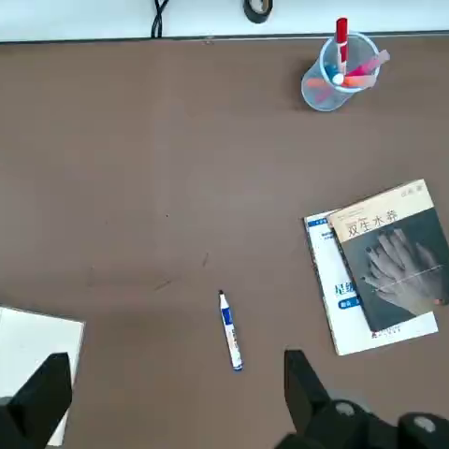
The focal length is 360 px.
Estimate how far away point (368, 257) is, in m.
0.587
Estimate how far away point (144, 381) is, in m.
0.607
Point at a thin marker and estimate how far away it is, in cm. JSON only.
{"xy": [229, 332], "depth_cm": 60.0}
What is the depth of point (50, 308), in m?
0.608
